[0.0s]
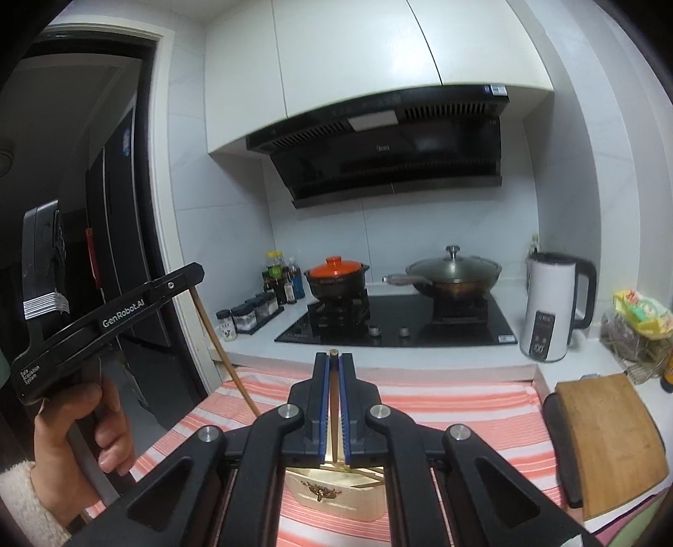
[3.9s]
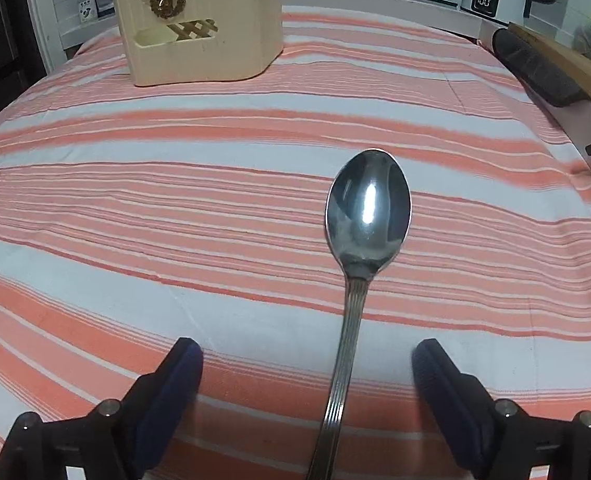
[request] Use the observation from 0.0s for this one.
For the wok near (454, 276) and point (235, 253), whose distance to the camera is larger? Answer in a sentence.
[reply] Between the wok near (454, 276) and point (235, 253), the one lying at greater depth is point (235, 253).
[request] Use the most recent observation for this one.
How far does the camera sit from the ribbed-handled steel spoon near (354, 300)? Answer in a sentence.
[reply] From the lens, the ribbed-handled steel spoon near (354, 300) is about 126 mm away.
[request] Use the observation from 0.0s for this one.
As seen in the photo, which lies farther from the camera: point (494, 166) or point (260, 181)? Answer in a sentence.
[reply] Looking at point (494, 166) and point (260, 181), the one further back is point (260, 181).
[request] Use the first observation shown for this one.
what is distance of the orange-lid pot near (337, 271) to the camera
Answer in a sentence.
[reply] In camera coordinates, the orange-lid pot near (337, 271) has a depth of 871 mm.
